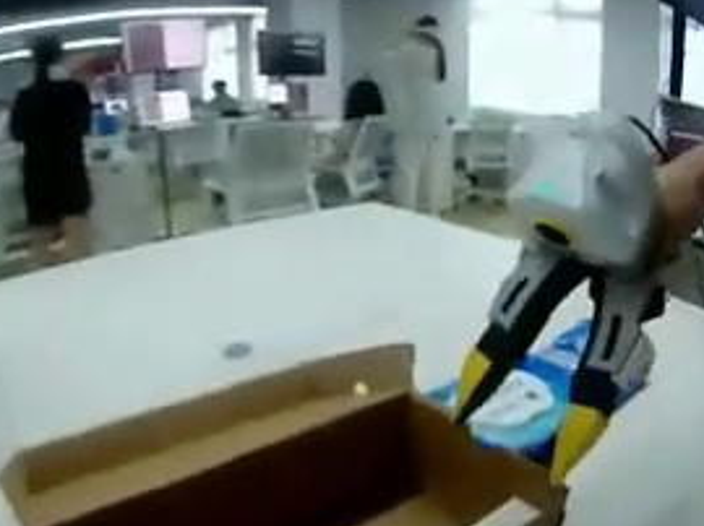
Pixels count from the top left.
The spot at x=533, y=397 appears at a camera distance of 0.489 m.
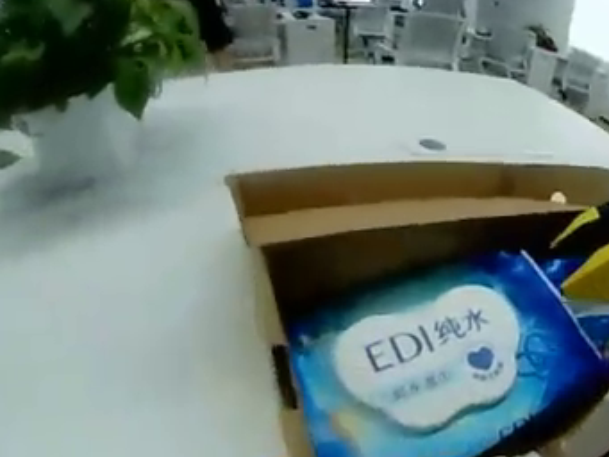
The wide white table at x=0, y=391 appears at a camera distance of 0.200 m.
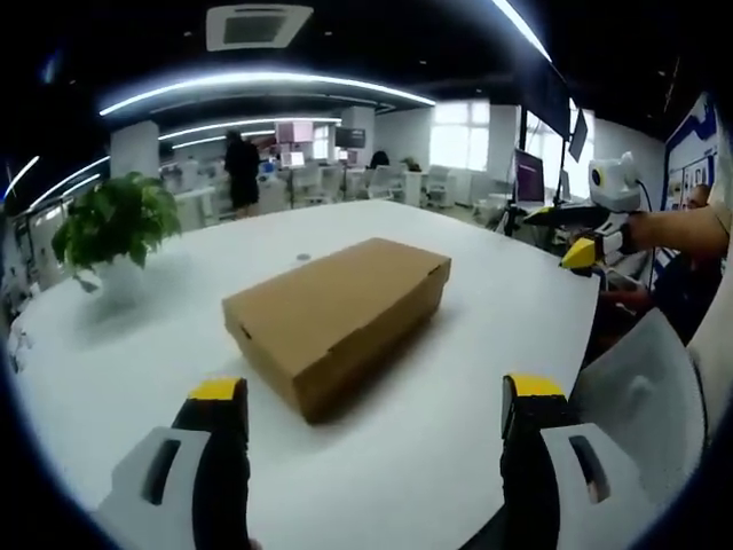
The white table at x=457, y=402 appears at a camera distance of 0.237 m.
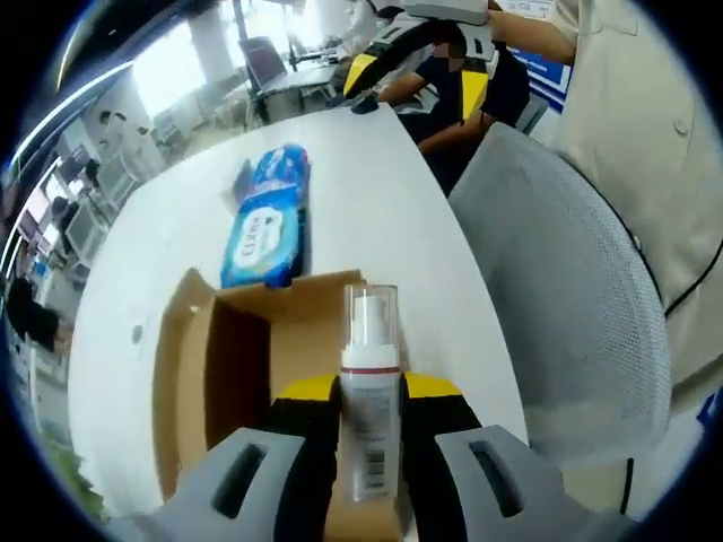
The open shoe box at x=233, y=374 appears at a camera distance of 0.195 m.
